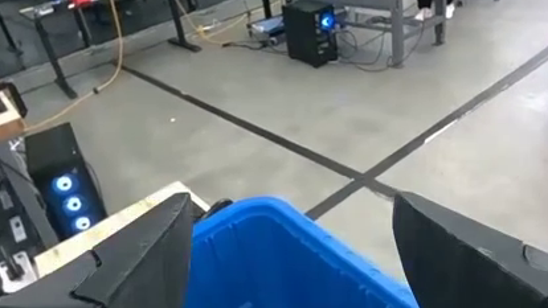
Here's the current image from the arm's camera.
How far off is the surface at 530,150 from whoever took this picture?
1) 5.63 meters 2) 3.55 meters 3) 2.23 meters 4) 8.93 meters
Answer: 3
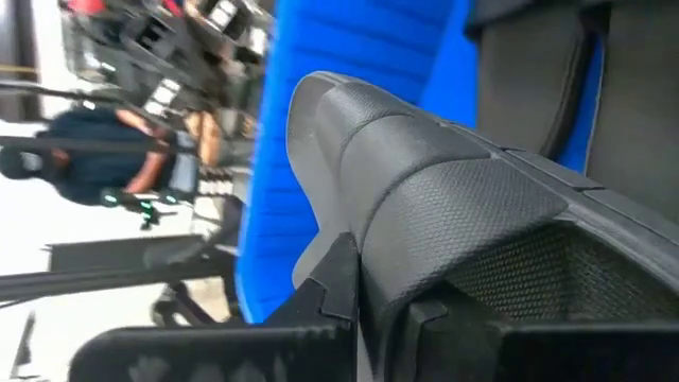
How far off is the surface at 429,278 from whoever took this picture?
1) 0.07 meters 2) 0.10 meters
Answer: 1
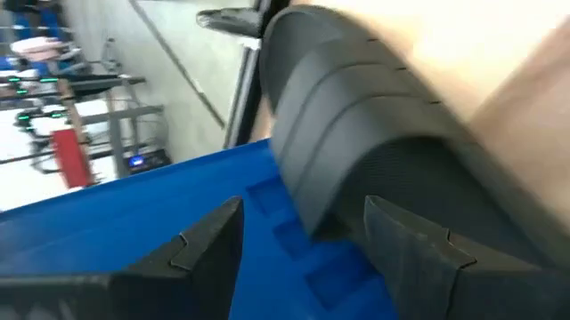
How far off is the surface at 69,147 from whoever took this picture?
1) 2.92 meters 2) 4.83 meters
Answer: 1
